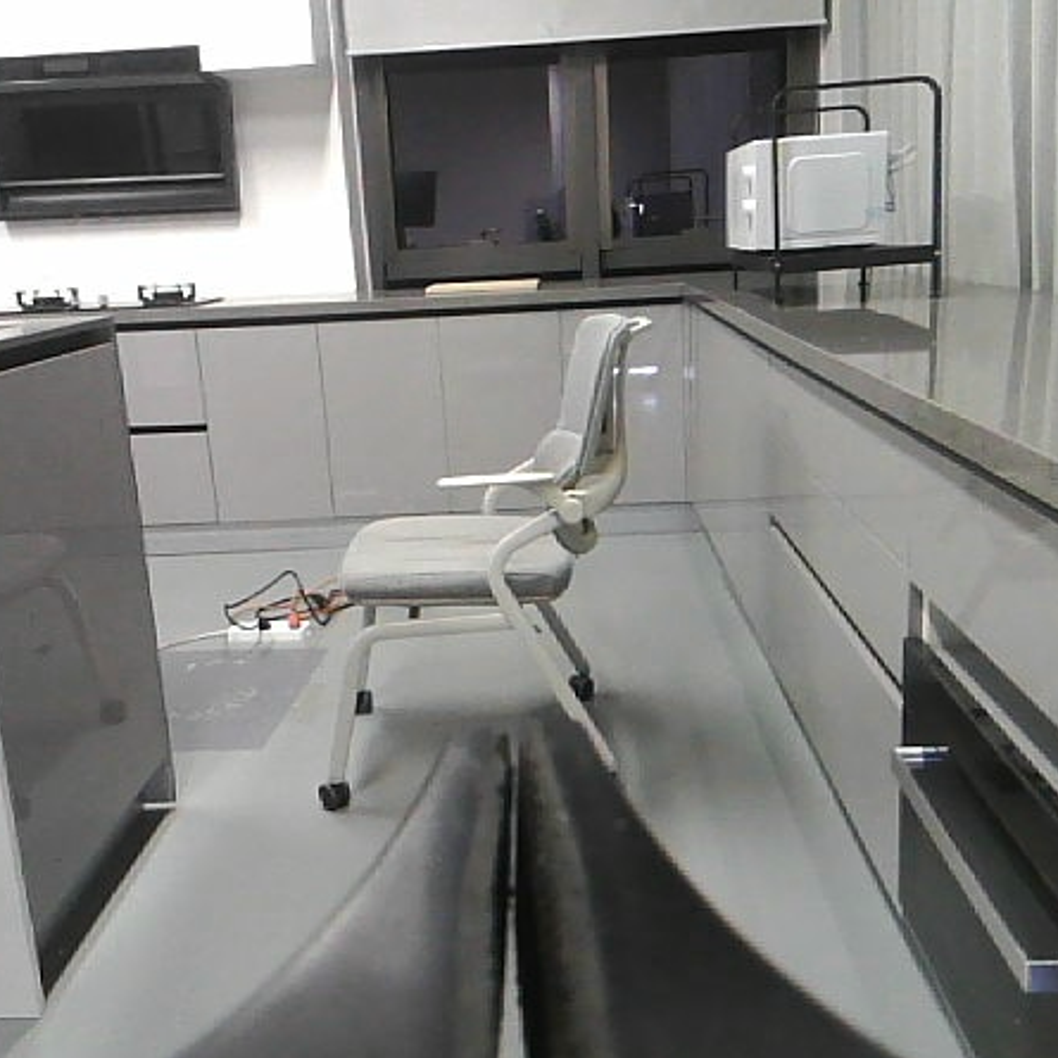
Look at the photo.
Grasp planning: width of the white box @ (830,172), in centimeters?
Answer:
23.9 cm
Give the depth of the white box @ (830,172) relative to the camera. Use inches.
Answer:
102.9 in
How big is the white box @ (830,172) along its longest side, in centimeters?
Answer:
39.0 cm
